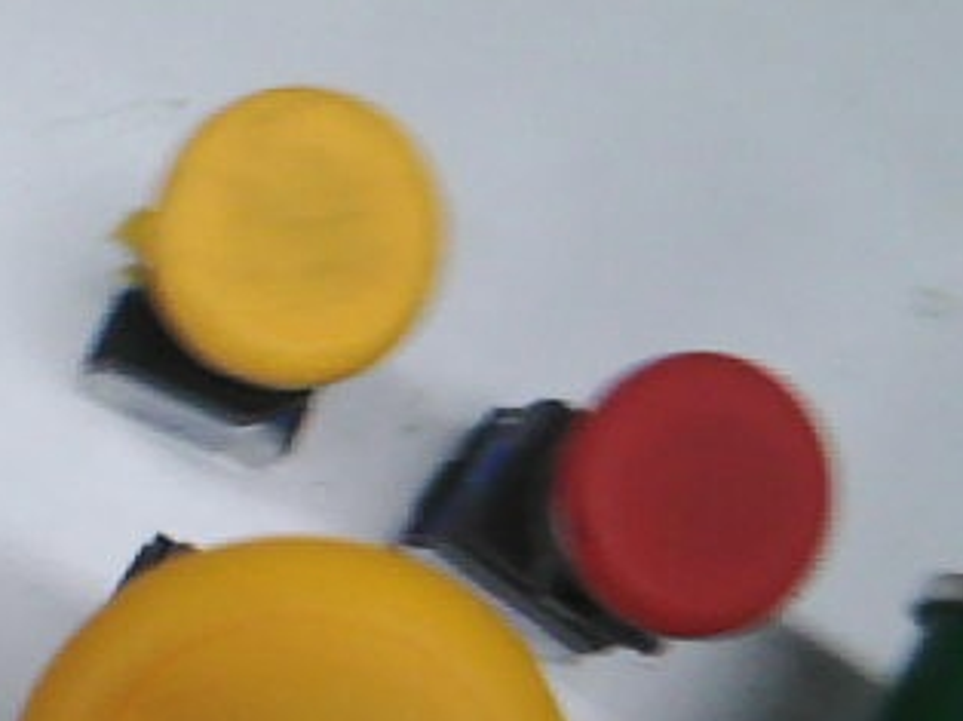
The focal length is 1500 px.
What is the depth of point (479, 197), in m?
0.274
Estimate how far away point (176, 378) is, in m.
0.224
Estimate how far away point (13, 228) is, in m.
0.254
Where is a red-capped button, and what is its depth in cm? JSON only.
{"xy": [688, 501], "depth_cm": 19.4}
